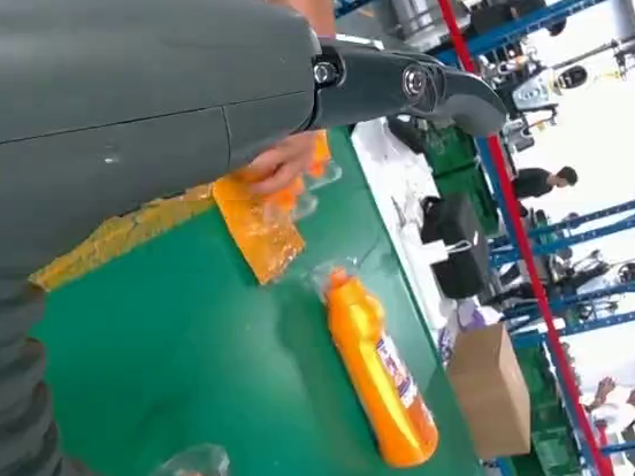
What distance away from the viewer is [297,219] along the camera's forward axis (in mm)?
659

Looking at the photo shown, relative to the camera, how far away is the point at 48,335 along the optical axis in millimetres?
349

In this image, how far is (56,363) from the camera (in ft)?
1.136

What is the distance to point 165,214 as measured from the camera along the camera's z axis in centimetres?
46.2

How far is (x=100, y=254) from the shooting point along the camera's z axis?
1.294 ft
